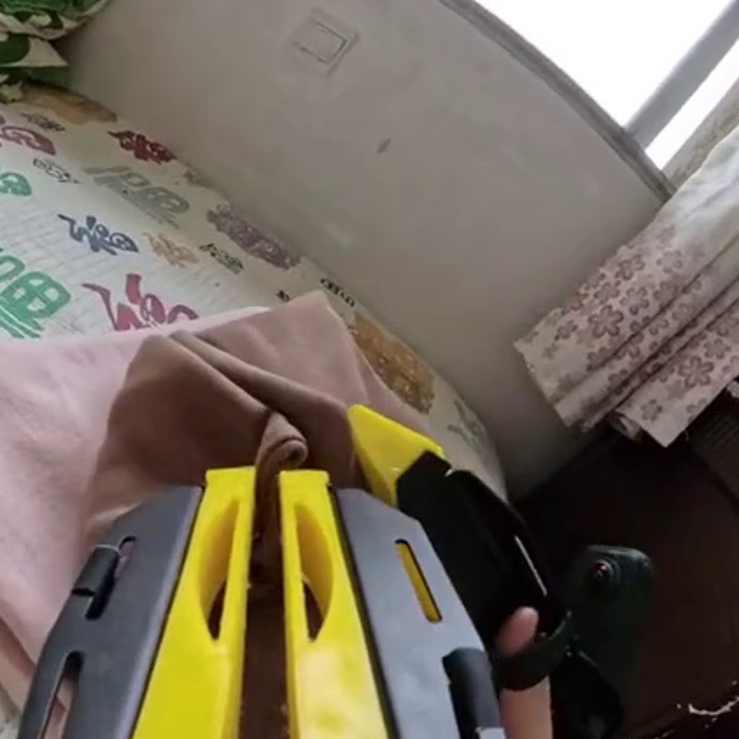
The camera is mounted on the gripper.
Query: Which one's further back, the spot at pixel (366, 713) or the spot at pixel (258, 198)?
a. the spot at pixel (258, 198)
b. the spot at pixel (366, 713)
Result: a. the spot at pixel (258, 198)
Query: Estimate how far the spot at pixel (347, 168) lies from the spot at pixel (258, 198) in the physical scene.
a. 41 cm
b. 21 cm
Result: b. 21 cm
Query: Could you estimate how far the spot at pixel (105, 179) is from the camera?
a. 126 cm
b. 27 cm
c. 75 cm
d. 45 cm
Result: c. 75 cm
